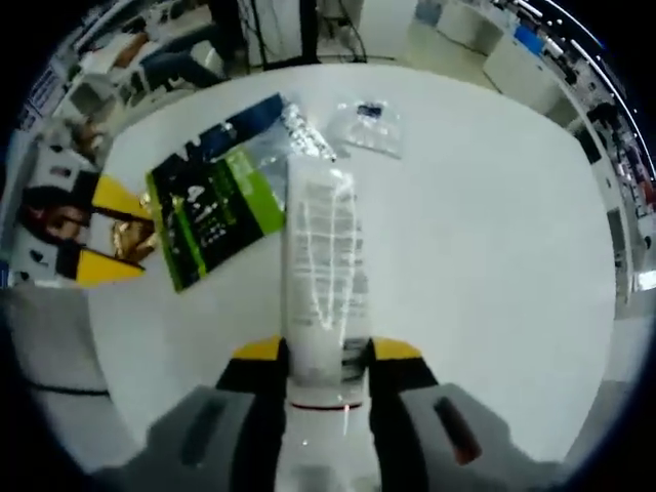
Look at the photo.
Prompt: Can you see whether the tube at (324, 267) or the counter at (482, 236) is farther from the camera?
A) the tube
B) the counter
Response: B) the counter

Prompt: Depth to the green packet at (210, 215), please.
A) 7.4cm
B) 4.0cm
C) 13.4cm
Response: C) 13.4cm

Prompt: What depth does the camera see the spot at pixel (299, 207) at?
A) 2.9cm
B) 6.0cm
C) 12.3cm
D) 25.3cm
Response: C) 12.3cm

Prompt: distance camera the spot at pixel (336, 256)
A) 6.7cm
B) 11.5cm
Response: B) 11.5cm

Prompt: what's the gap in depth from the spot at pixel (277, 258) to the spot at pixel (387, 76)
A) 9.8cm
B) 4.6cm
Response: B) 4.6cm

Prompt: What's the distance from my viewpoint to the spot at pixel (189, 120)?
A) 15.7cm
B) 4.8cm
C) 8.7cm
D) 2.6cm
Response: A) 15.7cm

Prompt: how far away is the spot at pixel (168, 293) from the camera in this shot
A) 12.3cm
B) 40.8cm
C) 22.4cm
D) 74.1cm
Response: A) 12.3cm

